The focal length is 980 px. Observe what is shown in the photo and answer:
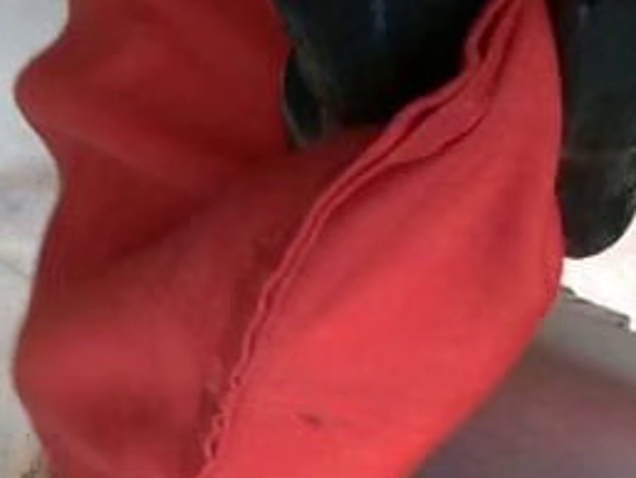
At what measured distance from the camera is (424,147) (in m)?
0.061

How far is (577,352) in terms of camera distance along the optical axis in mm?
310

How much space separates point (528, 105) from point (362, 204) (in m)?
0.012

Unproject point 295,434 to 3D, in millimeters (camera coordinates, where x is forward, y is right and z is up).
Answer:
(80, -2, -16)

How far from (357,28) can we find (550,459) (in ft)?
0.839

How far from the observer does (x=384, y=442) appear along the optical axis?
8.0cm

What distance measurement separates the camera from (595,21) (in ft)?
0.199

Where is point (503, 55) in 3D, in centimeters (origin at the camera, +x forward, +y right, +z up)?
(5.9, 1.1, 1.1)

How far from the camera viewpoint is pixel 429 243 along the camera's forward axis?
0.214 feet

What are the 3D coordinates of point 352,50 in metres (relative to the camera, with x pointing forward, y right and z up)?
(0.062, 0.002, 0.012)

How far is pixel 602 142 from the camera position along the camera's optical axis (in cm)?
6.8

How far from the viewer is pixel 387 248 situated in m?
0.065

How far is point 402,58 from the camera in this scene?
0.061 m

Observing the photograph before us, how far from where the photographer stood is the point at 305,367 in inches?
2.87
